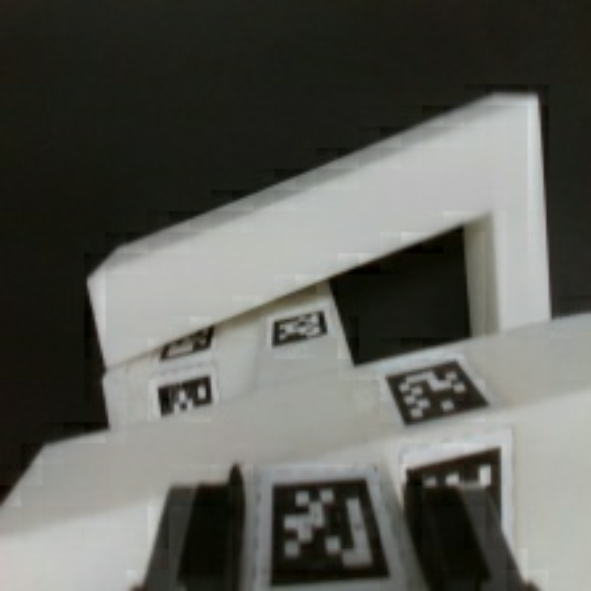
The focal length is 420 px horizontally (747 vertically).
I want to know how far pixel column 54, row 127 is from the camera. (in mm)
171 millimetres.
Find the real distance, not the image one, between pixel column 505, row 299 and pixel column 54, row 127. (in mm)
180 millimetres.
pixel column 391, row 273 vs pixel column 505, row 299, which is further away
Pixel column 391, row 273.
